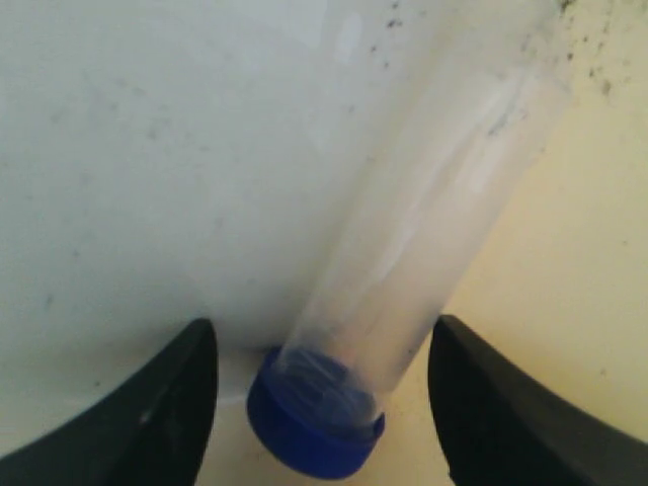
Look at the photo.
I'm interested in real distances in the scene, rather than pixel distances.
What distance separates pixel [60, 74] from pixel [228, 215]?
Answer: Roughly 3.9 centimetres.
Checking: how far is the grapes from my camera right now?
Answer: Not in the image.
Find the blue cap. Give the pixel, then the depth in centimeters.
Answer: [309, 430], 10.7 centimetres
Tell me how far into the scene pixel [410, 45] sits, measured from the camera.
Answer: Roughly 10.3 centimetres.
